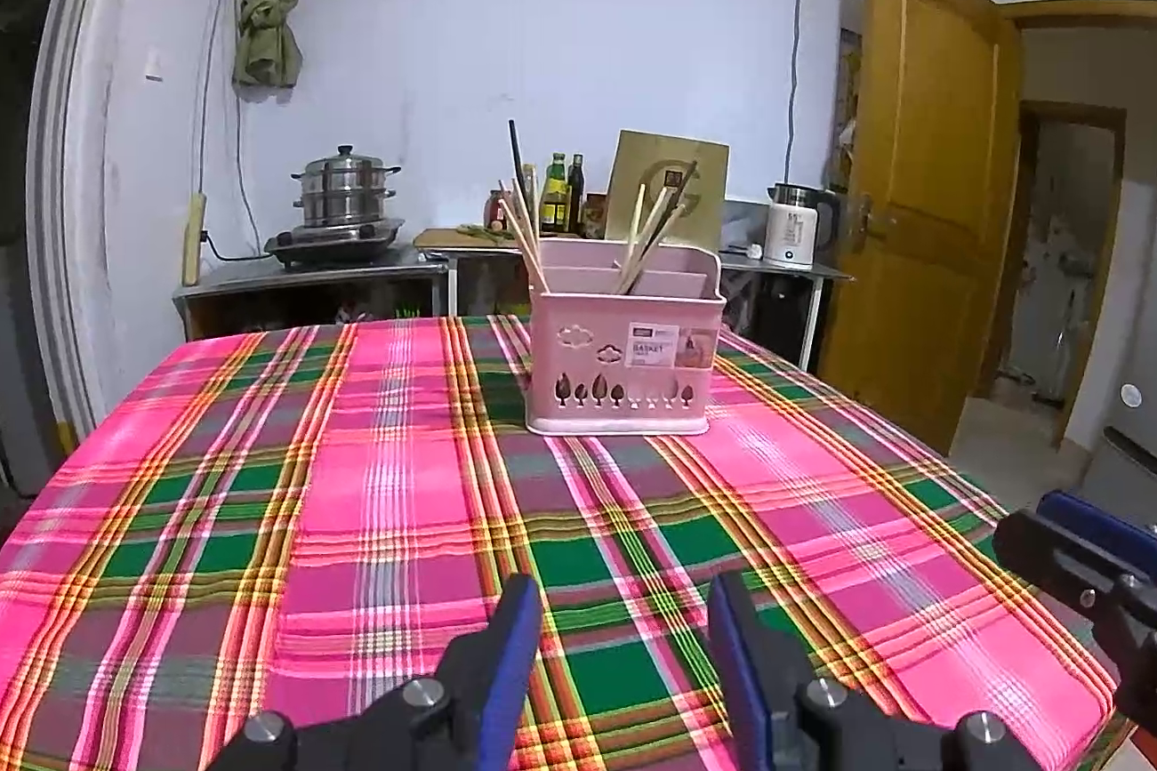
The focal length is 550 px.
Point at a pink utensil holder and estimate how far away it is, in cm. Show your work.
Location: (616, 363)
Edges: (531, 335), (716, 345)
Apparent span = √((716 - 531)² + (345 - 335)²) = 185 px
Real span ≈ 13.8 cm
Distance from the camera = focal length × real span / apparent span = 550 × 13.8 / 185 = 41.0 cm
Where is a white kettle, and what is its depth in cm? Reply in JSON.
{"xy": [794, 222], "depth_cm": 134.4}
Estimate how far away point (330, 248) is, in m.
1.110
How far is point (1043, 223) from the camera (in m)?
2.671
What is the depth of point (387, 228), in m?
1.178
